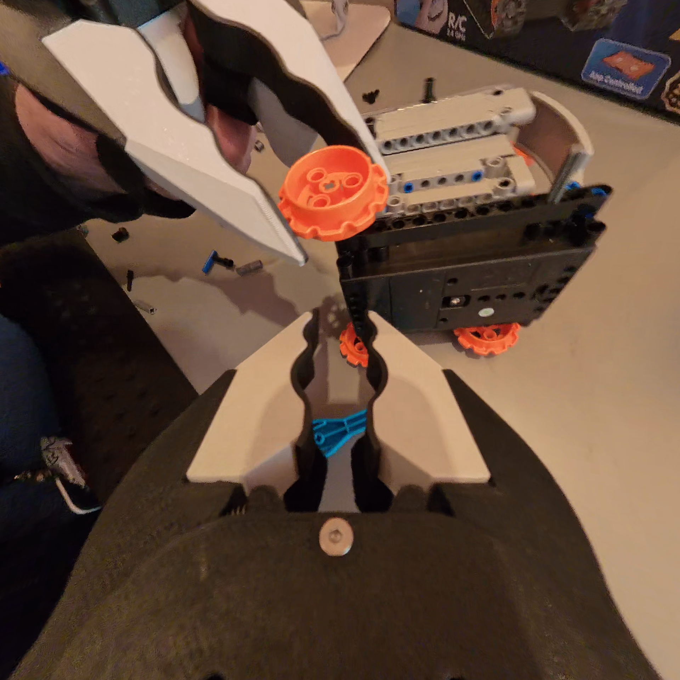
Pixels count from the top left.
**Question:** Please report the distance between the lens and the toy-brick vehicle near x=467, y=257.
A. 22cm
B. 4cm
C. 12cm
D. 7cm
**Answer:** C

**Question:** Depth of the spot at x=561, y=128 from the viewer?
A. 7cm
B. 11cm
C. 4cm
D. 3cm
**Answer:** B

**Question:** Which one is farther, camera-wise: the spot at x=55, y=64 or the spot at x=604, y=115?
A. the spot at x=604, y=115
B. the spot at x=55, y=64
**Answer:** A

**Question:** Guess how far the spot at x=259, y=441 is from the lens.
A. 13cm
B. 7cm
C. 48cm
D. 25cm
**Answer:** B

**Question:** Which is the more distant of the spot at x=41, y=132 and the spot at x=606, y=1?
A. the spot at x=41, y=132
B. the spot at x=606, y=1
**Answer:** B

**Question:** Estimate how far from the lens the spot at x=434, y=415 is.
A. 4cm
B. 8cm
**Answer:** B

